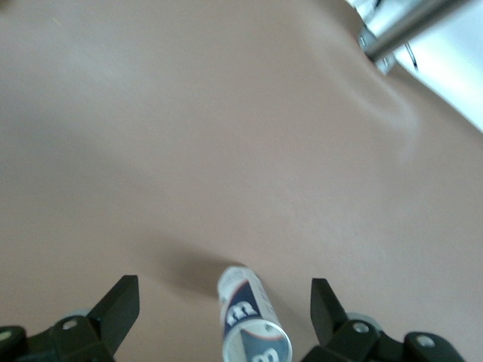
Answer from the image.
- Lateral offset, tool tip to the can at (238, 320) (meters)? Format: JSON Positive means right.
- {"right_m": 0.004}
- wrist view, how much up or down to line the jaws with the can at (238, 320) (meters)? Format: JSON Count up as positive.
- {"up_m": -0.112}
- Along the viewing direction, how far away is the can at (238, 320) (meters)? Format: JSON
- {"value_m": 0.341}
